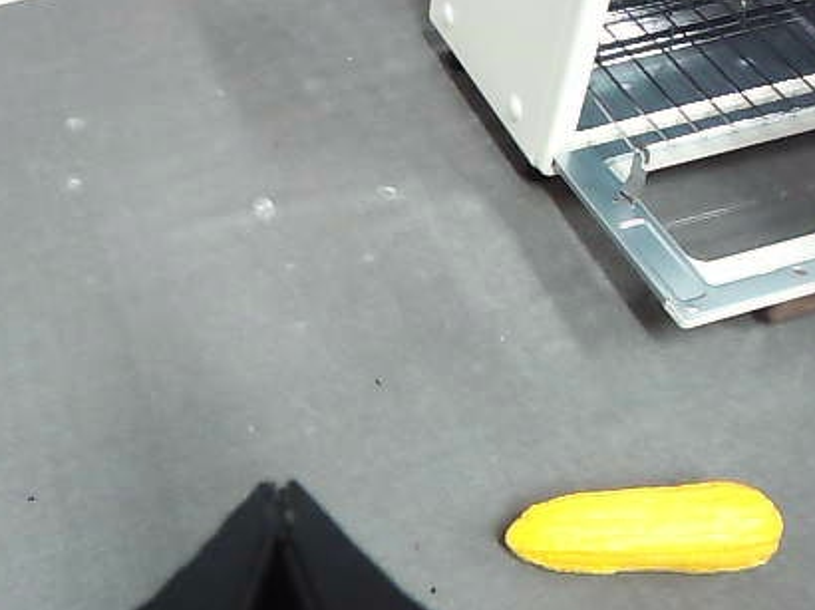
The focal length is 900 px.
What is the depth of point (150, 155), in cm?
70.0
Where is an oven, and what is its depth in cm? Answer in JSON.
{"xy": [660, 10], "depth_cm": 73.9}
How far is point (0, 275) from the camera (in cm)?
63.2
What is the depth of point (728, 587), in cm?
46.8
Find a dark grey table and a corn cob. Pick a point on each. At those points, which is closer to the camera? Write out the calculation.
Dark grey table: pixel (24, 348), depth ~ 59.0 cm
Corn cob: pixel (645, 529), depth ~ 45.2 cm
Comparison: 45.2 < 59.0
Closer to the camera: corn cob
